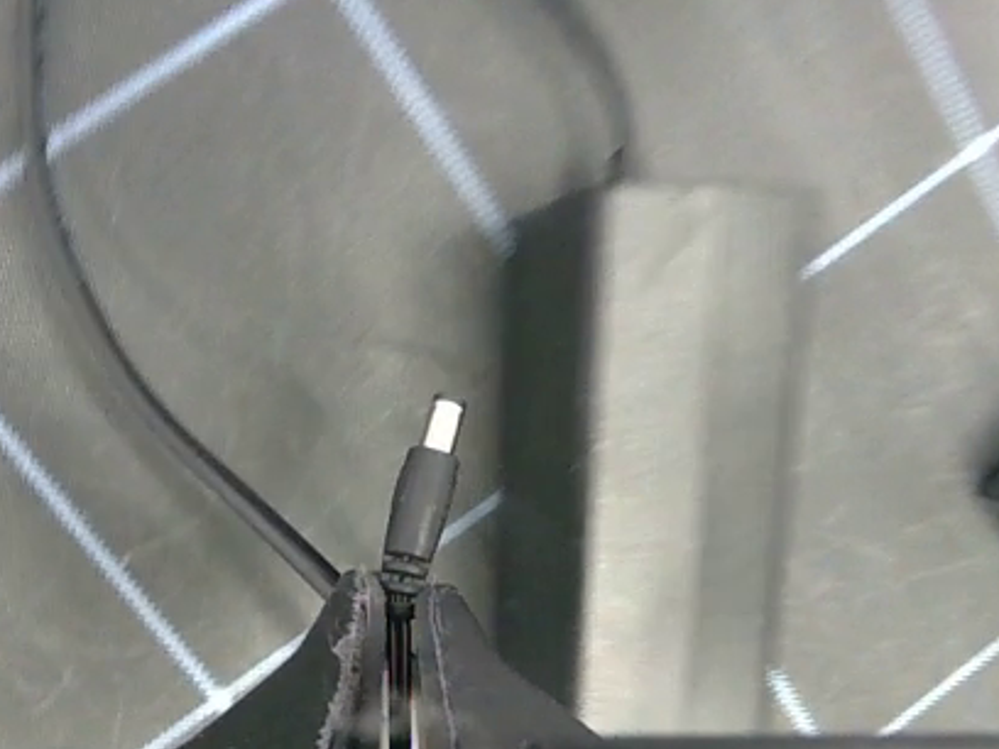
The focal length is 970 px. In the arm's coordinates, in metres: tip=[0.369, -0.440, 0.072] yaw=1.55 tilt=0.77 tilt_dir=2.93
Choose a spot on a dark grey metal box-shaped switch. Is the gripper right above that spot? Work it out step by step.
Dark grey metal box-shaped switch: pixel (650, 297)
Spot straight below the gripper: (399, 597)
Error right in the picture: about 0.038 m
Error up in the picture: about 0.046 m
Picture right, in the arm's axes = (cos(yaw), sin(yaw)) = (cos(1.55), sin(1.55)) = (0.021, 1.000)
Picture up, in the arm's axes = (-sin(yaw), cos(yaw)) = (-1.000, 0.021)
Move = error right * picture right + error up * picture up = 0.038 * (0.021, 1.000) + 0.046 * (-1.000, 0.021) = (-0.045, 0.039) m
Goal = tip + move = (0.369, -0.440) + (-0.045, 0.039) = (0.324, -0.401) m
Distance to move = sqrt((-0.045)^2 + 0.039^2) = 0.060 m
Lined up (within 0.02 m)? 0.060 >= 0.02, so no
